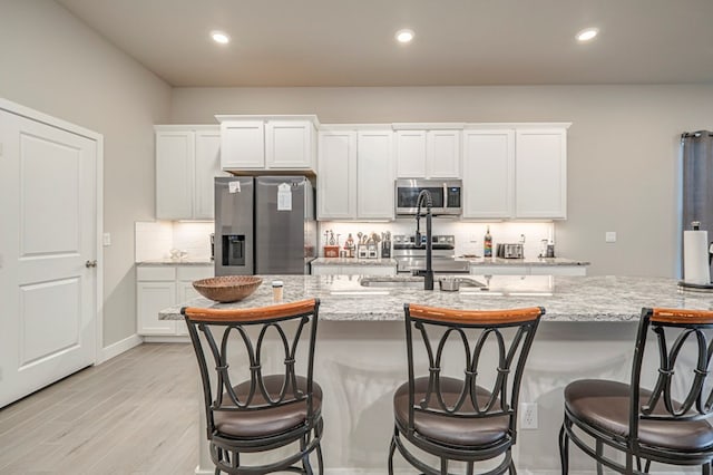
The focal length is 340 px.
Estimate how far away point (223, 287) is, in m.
1.536
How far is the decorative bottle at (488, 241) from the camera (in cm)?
428.9
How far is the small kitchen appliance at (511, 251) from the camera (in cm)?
415.6
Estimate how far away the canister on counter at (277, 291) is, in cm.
162.7
